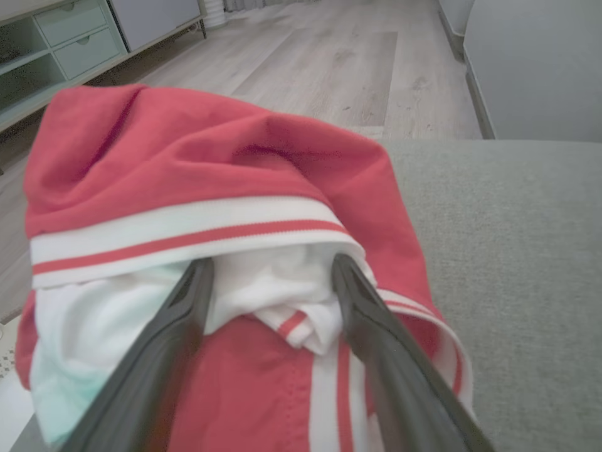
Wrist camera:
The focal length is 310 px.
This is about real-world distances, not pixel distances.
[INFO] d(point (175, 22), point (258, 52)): 70 cm.
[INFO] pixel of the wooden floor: (309, 69)
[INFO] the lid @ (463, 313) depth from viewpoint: Not in the image.
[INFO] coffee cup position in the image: Coffee cup not found.
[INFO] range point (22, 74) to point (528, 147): 204 cm.
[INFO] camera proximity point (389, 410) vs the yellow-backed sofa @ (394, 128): Not visible.
